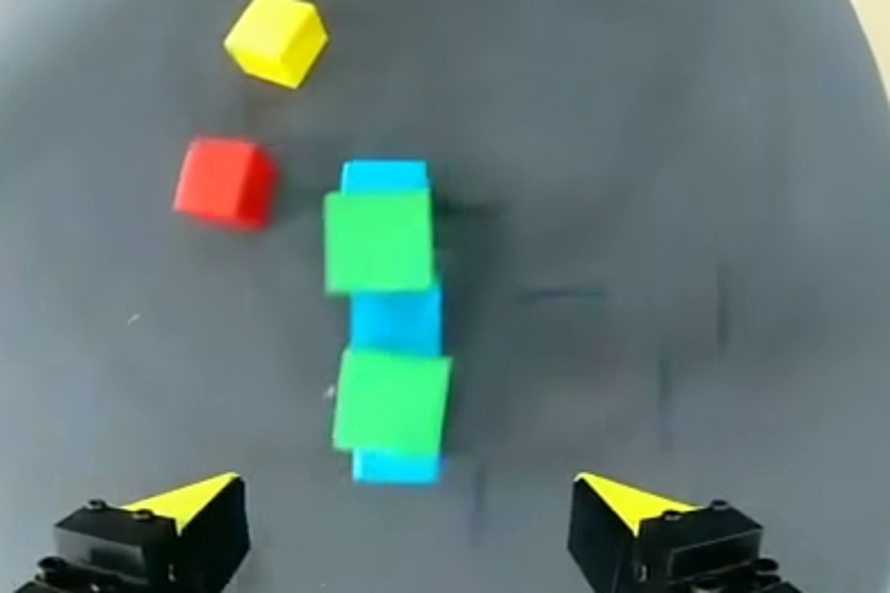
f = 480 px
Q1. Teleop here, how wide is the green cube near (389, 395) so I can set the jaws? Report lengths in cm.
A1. 3.1

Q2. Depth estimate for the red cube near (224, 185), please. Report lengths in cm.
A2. 17.0

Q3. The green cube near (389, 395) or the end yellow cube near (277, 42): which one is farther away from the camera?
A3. end yellow cube

